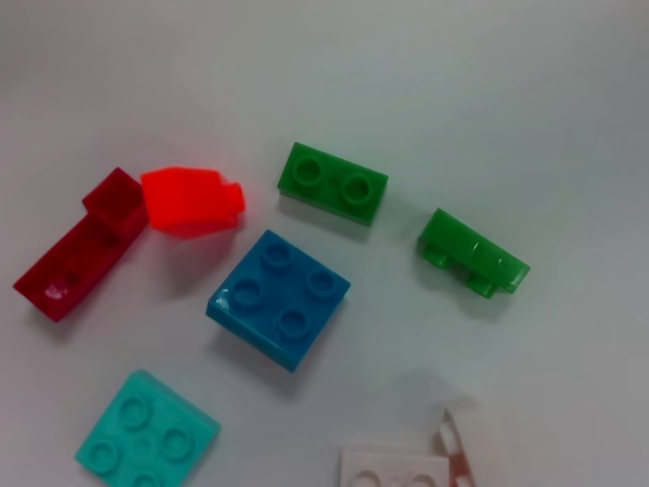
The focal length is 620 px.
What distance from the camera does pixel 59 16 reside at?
0.207m

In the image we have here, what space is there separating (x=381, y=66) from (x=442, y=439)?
11.7cm

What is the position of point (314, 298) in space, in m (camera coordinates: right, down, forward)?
(-0.001, 0.015, 0.178)

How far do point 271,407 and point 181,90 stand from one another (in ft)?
0.347

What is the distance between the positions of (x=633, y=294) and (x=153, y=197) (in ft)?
0.473

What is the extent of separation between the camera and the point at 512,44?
0.197m

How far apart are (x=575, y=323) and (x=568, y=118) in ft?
0.209

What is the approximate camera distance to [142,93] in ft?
0.667

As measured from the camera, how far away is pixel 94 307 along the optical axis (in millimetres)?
199

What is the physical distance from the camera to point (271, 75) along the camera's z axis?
20.1cm

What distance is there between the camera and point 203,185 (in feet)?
0.584

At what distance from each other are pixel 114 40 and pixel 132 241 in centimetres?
6.7

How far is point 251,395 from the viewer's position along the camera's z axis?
0.193 meters

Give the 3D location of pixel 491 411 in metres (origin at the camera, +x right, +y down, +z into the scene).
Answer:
(0.053, 0.050, 0.188)

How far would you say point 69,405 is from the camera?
197 mm

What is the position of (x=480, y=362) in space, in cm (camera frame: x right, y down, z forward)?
(5.0, 3.5, 19.0)

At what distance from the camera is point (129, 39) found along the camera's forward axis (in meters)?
0.205
